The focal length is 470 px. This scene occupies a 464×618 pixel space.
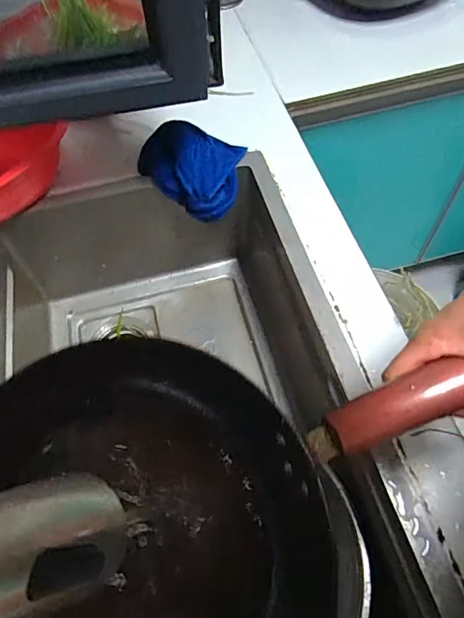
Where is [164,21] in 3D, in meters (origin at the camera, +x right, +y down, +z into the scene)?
(-0.061, -0.261, 0.409)

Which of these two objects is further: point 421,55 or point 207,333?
point 421,55

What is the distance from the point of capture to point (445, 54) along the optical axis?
37.03 inches

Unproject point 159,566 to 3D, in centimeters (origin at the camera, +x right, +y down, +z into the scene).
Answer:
(-6.0, 21.0, 39.9)

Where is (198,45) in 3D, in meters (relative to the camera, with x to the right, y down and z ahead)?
(-0.033, -0.260, 0.447)

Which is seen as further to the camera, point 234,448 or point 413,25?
point 413,25

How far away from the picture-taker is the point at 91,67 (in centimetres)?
41.9

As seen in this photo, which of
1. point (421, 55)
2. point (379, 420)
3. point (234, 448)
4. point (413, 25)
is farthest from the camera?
point (421, 55)

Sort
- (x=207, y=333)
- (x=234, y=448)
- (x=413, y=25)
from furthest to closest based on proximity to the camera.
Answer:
(x=413, y=25) > (x=207, y=333) > (x=234, y=448)

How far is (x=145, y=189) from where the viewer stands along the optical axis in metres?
0.634

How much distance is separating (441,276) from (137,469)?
49.38 inches

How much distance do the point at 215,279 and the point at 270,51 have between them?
466 millimetres

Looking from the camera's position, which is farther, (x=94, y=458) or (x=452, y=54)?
(x=452, y=54)

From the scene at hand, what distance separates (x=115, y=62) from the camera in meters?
0.421

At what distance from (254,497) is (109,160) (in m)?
0.511

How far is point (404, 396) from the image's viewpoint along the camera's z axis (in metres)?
0.325

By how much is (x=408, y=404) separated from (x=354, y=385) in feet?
0.510

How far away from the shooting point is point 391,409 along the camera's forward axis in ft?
1.067

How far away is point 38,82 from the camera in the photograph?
42.0cm

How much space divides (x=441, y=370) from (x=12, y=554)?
10.73 inches

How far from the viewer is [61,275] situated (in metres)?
0.738

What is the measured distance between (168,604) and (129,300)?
0.483m

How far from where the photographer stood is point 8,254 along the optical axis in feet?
2.189
